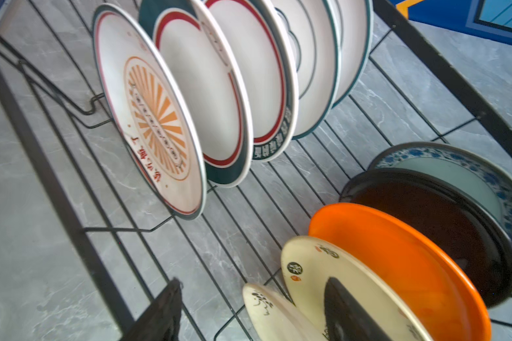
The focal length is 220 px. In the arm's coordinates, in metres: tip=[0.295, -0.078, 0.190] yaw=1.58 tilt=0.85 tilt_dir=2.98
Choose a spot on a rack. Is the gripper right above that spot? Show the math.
Rack: pixel (219, 250)
Going straight down, the gripper lands at: (222, 270)
Offset right in the image ≈ -0.004 m
Offset up in the image ≈ 0.020 m
Image right, in the arm's axes = (cos(yaw), sin(yaw)) = (cos(1.58), sin(1.58)) = (-0.009, 1.000)
Image up, in the arm's axes = (-sin(yaw), cos(yaw)) = (-1.000, -0.009)
Move = offset right × image right + offset up × image up = -0.004 × (-0.009, 1.000) + 0.020 × (-1.000, -0.009) = (-0.020, -0.004) m
Target = tip + move = (0.295, -0.078) + (-0.020, -0.004) = (0.275, -0.082) m
Length of the move = √((-0.020)² + (-0.004)²) = 0.02040 m
Lined up (within 0.02 m)? 0.02040 ≥ 0.02, so no
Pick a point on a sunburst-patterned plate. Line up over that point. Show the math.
Sunburst-patterned plate: pixel (145, 100)
Going straight down, the gripper lands at: (222, 270)
Offset right in the image ≈ -0.080 m
Offset up in the image ≈ 0.132 m
Image right, in the arm's axes = (cos(yaw), sin(yaw)) = (cos(1.58), sin(1.58)) = (-0.009, 1.000)
Image up, in the arm's axes = (-sin(yaw), cos(yaw)) = (-1.000, -0.009)
Move = offset right × image right + offset up × image up = -0.080 × (-0.009, 1.000) + 0.132 × (-1.000, -0.009) = (-0.131, -0.081) m
Target = tip + move = (0.295, -0.078) + (-0.131, -0.081) = (0.164, -0.159) m
Length of the move = √((-0.131)² + (-0.081)²) = 0.154 m
Lined up already (within 0.02 m)? 0.154 ≥ 0.02, so no
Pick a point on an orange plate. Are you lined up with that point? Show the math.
Orange plate: pixel (393, 249)
Going straight down, the gripper lands at: (222, 270)
Offset right in the image ≈ 0.132 m
Offset up in the image ≈ 0.019 m
Image right, in the arm's axes = (cos(yaw), sin(yaw)) = (cos(1.58), sin(1.58)) = (-0.009, 1.000)
Image up, in the arm's axes = (-sin(yaw), cos(yaw)) = (-1.000, -0.009)
Move = offset right × image right + offset up × image up = 0.132 × (-0.009, 1.000) + 0.019 × (-1.000, -0.009) = (-0.020, 0.132) m
Target = tip + move = (0.295, -0.078) + (-0.020, 0.132) = (0.275, 0.054) m
Length of the move = √((-0.020)² + 0.132²) = 0.134 m
Lined up (within 0.02 m)? 0.134 ≥ 0.02, so no
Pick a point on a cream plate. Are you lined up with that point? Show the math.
Cream plate: pixel (315, 261)
Going straight down, the gripper lands at: (222, 270)
Offset right in the image ≈ 0.074 m
Offset up in the image ≈ 0.009 m
Image right, in the arm's axes = (cos(yaw), sin(yaw)) = (cos(1.58), sin(1.58)) = (-0.009, 1.000)
Image up, in the arm's axes = (-sin(yaw), cos(yaw)) = (-1.000, -0.009)
Move = offset right × image right + offset up × image up = 0.074 × (-0.009, 1.000) + 0.009 × (-1.000, -0.009) = (-0.010, 0.074) m
Target = tip + move = (0.295, -0.078) + (-0.010, 0.074) = (0.285, -0.004) m
Length of the move = √((-0.010)² + 0.074²) = 0.075 m
Lined up (within 0.02 m)? 0.075 ≥ 0.02, so no
